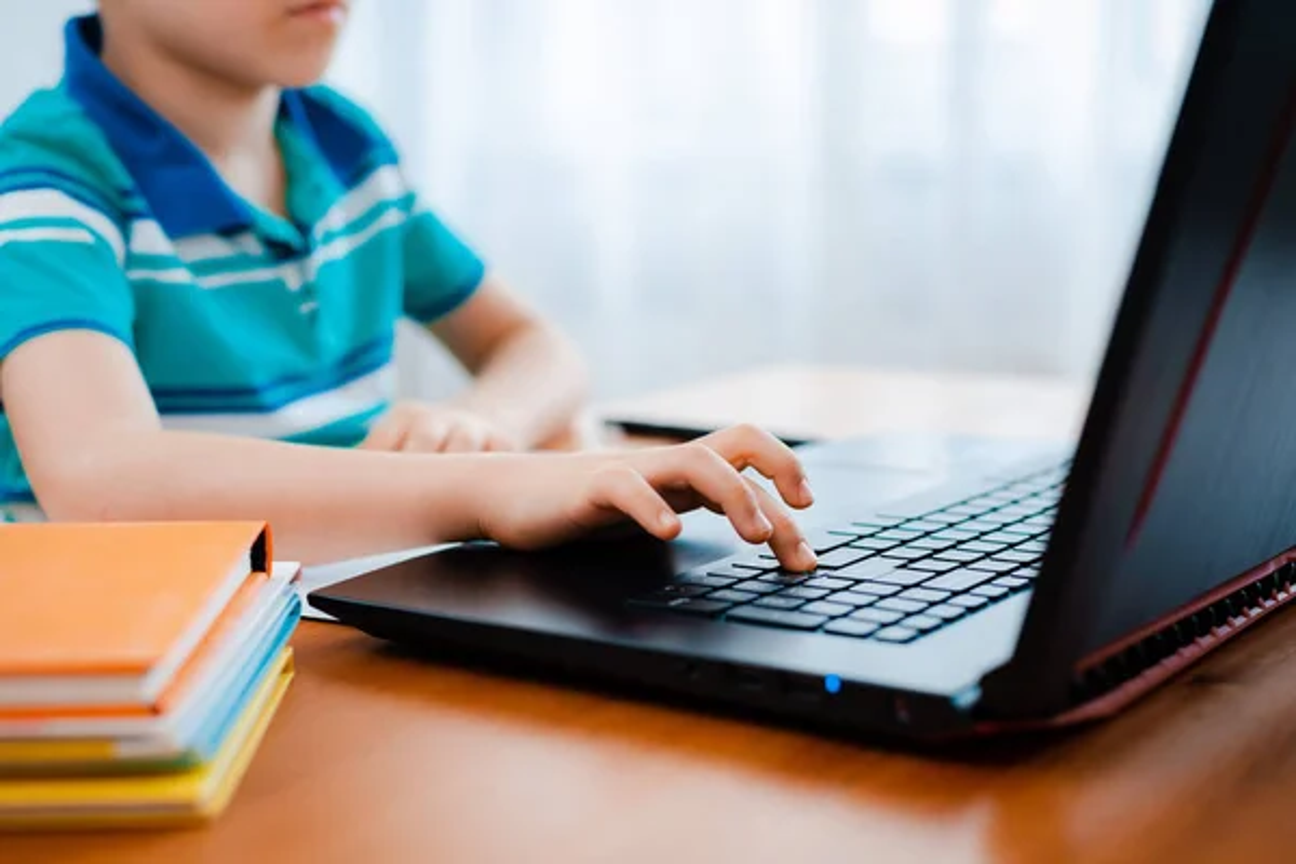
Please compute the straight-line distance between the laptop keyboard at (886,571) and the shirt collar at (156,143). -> 24.3 in
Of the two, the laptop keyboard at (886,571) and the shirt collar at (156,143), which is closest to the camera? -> The laptop keyboard
